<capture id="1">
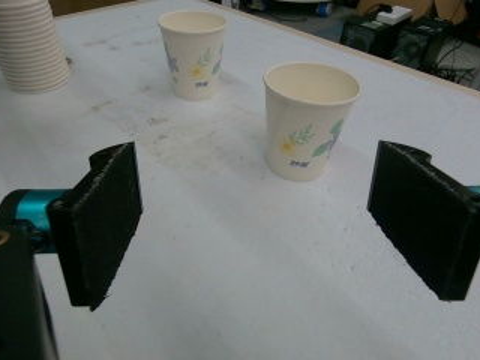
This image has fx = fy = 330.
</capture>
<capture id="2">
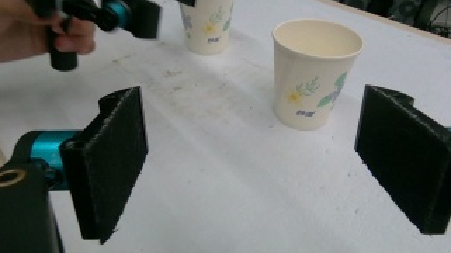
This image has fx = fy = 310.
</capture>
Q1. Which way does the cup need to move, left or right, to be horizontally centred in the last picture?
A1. Left

